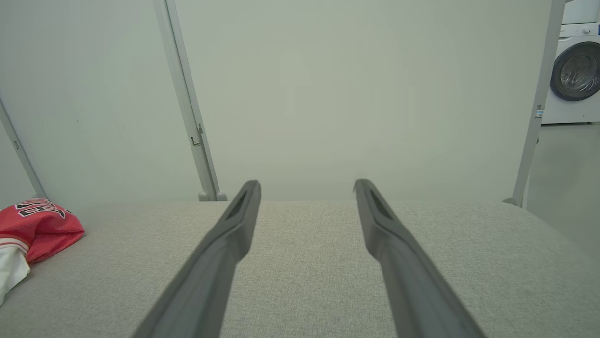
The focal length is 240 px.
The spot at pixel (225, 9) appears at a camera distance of 0.641 m.
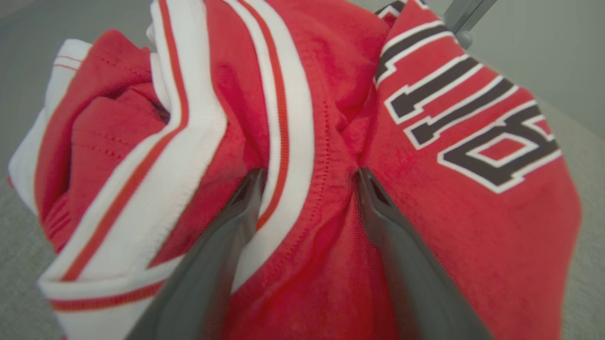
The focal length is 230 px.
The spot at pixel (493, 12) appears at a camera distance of 0.375 m.
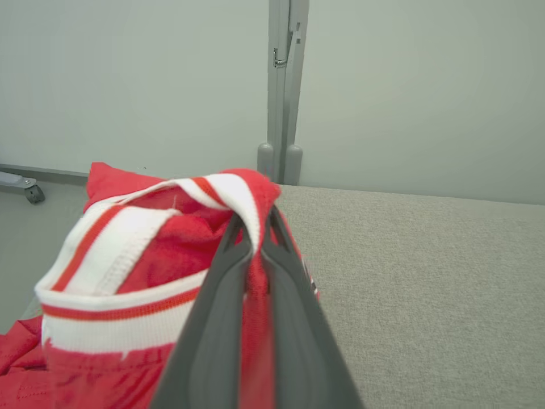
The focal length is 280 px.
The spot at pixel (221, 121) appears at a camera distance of 0.560 m.
